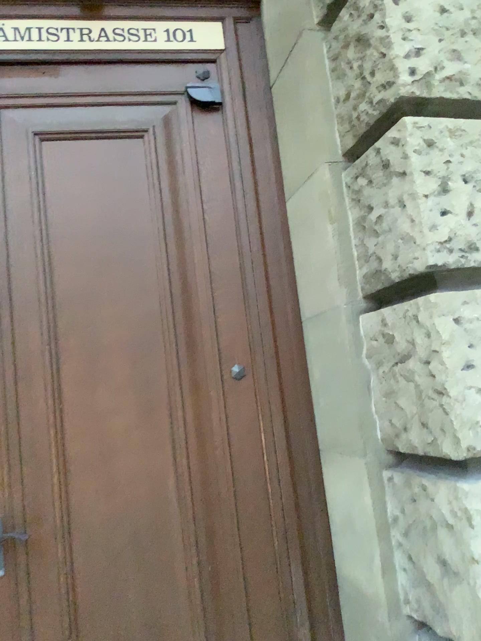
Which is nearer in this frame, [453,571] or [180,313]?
[453,571]

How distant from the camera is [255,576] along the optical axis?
1.99 metres

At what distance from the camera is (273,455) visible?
206cm

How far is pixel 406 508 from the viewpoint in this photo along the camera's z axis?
1.62 m

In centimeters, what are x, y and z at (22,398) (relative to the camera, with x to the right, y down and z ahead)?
(-79, 31, 194)

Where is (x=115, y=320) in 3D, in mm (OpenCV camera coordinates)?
(-480, 27, 2061)

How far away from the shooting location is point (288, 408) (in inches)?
82.0

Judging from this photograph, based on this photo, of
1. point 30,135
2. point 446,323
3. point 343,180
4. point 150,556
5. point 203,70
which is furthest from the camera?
point 203,70

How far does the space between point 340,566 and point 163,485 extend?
0.70m

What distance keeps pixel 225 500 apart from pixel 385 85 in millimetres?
1543

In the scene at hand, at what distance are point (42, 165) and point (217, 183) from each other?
70cm

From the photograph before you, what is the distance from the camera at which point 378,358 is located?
169cm

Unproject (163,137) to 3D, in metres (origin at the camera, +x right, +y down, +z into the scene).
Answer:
(-0.32, -0.73, 2.21)

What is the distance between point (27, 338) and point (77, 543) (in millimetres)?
766

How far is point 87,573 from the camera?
74.8 inches

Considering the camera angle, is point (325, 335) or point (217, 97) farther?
point (217, 97)

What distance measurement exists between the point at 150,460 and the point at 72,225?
37.7 inches

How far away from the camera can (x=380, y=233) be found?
5.34 ft

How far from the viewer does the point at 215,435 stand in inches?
81.2

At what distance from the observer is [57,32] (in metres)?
2.17

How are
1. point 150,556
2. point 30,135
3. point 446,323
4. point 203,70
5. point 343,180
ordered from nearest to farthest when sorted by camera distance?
1. point 446,323
2. point 343,180
3. point 150,556
4. point 30,135
5. point 203,70

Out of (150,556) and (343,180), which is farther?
(150,556)

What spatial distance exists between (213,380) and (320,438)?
47 centimetres
